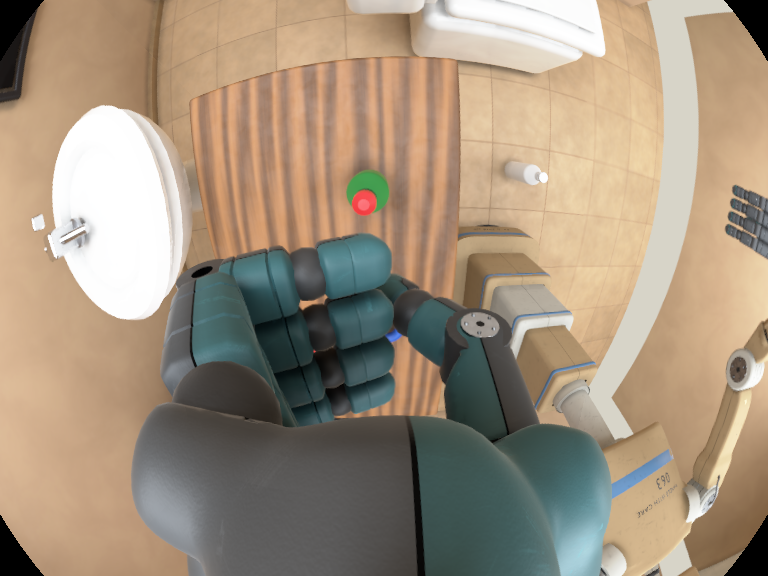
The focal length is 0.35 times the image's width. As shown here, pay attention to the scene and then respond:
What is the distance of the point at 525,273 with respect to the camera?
3.388ft

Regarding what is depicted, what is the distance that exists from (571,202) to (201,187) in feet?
5.818

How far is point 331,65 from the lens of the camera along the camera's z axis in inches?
15.40

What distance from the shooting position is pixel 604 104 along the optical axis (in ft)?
3.159

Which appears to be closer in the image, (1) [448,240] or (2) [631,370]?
(1) [448,240]

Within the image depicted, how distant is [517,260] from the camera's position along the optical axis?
116.1 cm

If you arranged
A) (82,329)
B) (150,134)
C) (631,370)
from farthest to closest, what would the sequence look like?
(631,370), (82,329), (150,134)

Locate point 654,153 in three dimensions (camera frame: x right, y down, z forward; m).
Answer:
(1.960, -0.974, 1.048)

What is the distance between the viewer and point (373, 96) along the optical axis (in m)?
0.427

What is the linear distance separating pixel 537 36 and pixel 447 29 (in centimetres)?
35.2

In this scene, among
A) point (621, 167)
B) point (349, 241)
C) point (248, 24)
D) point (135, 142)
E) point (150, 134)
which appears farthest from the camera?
point (621, 167)

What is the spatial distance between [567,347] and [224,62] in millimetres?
2029

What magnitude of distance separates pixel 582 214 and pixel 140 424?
9.491ft

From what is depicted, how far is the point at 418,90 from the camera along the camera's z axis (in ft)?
1.380

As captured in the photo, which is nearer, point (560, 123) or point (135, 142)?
point (135, 142)

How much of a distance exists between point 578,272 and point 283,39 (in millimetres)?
2272

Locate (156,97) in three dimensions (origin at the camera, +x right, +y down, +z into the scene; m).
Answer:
(-1.384, -1.159, 0.909)

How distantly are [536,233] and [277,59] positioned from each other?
1725mm

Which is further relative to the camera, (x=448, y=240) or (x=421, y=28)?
(x=421, y=28)

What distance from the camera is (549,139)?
44.29 inches

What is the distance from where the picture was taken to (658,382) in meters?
1.625

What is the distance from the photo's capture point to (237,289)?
0.263ft

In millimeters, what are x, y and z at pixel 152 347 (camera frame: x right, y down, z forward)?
(-1359, 349, 1137)
